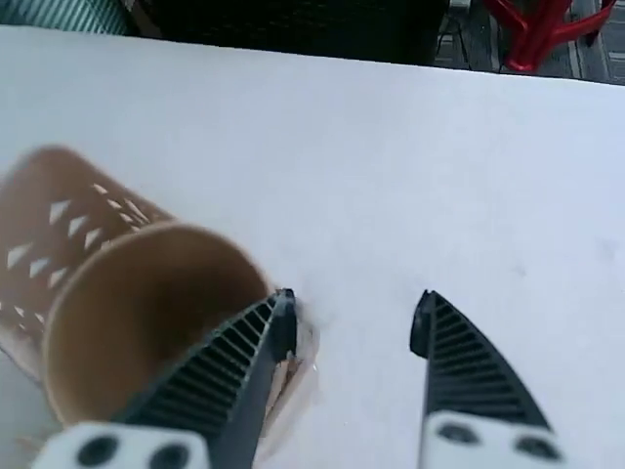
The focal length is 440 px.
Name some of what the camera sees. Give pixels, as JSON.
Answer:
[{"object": "cup", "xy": [145, 322]}]

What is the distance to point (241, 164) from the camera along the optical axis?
1.226 feet

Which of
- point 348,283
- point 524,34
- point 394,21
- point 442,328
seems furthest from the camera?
point 524,34

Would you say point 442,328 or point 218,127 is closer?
point 442,328

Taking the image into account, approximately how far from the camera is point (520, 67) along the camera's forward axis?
4.211ft

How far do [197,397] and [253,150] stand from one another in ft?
1.019

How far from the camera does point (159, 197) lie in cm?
35.9

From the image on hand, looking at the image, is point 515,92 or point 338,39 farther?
point 338,39

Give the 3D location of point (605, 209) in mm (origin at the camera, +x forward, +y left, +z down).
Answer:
(366, -234, -21)

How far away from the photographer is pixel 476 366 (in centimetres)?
9.6

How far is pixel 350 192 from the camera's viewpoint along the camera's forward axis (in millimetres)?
368

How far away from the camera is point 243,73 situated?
1.346 ft

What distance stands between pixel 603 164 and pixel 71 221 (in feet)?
1.333

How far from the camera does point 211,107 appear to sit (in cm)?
39.3

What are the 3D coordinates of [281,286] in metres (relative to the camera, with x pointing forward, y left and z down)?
(0.334, 0.031, 0.039)

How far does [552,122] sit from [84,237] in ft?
1.273

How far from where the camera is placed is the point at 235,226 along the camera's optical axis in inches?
13.89

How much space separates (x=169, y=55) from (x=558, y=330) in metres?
0.407
